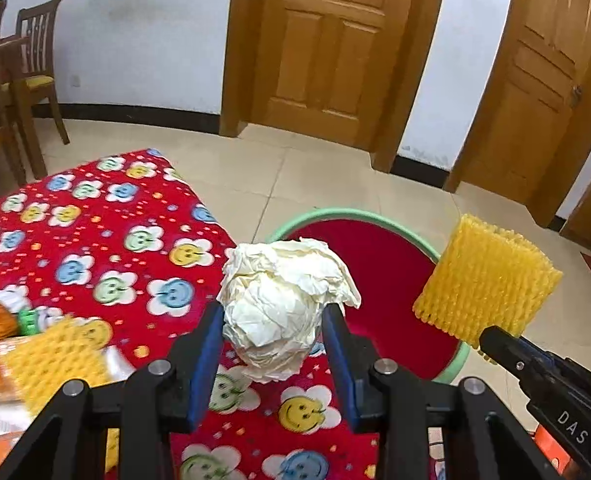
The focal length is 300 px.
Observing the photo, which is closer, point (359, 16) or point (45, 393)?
point (45, 393)

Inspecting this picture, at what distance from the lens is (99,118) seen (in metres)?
1.58

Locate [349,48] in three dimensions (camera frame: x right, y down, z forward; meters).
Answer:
(0.307, -1.030, 1.377)

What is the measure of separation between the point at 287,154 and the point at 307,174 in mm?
197

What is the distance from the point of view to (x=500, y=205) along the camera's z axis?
1.66m

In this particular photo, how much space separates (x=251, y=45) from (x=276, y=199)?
89.4 centimetres

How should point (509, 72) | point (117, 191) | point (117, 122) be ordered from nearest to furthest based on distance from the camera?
point (117, 191) < point (509, 72) < point (117, 122)

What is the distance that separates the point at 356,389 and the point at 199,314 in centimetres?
16.6

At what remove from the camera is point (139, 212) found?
10.98 inches

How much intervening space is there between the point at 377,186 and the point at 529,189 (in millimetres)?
1283

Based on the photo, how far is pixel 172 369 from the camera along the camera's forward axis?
7.0 cm

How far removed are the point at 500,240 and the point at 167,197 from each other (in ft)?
1.00

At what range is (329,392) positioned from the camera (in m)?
0.18

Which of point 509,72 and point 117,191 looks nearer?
point 117,191

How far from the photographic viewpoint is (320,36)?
135.8 centimetres

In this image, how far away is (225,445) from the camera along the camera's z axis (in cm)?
14.7

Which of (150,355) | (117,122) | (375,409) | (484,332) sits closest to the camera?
(375,409)

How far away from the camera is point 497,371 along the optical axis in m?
0.81

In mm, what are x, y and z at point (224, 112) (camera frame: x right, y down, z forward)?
(-385, -697, 1513)

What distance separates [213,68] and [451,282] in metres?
1.60

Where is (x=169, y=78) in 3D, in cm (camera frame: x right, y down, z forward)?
(-69.6, -91.1, 140.8)

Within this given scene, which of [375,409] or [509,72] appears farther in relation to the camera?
[509,72]

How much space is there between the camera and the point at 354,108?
63.52 inches
